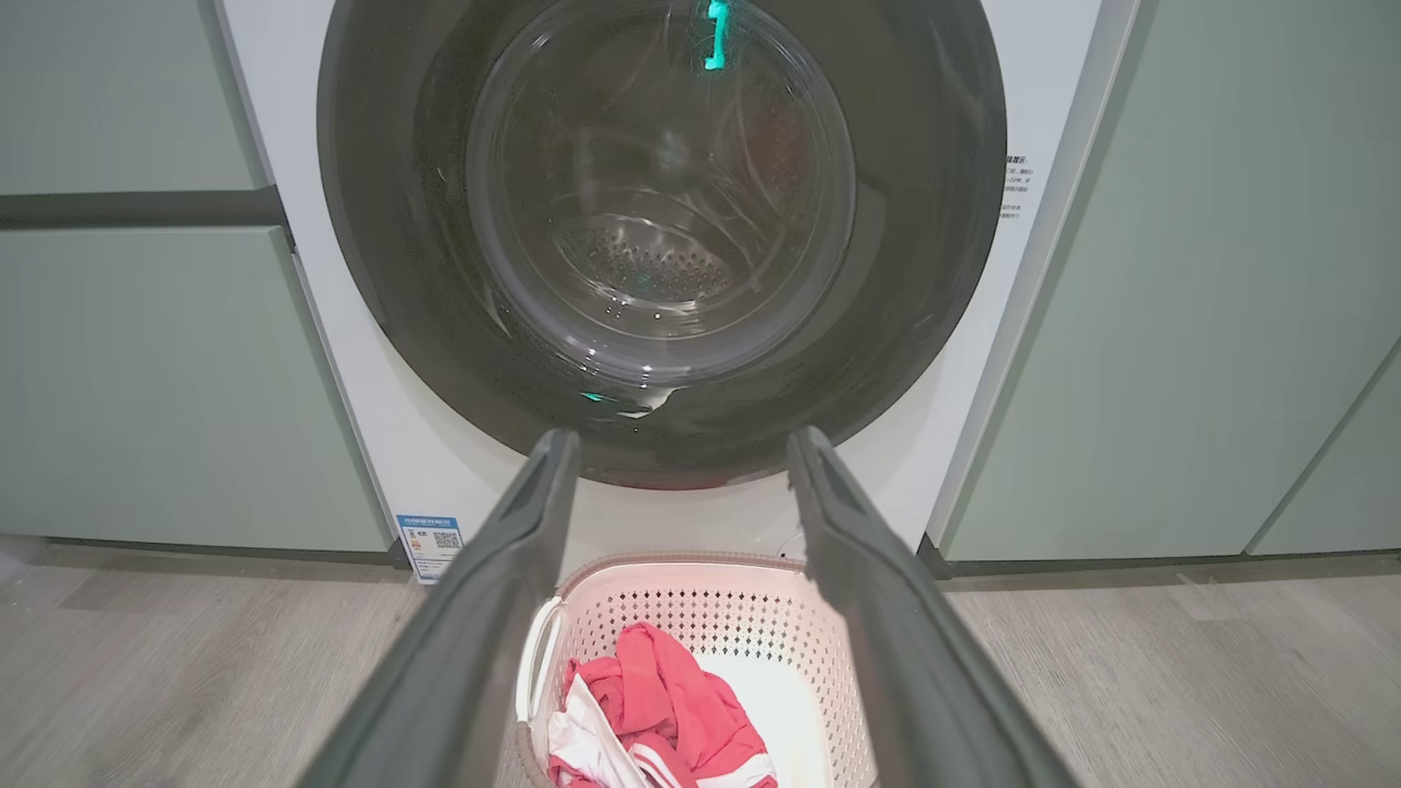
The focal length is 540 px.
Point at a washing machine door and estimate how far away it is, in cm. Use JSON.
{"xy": [930, 220], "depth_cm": 38.9}
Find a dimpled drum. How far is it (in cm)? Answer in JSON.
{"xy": [646, 264], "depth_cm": 47.6}
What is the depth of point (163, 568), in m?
0.710
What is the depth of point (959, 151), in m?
0.362
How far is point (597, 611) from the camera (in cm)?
55.1
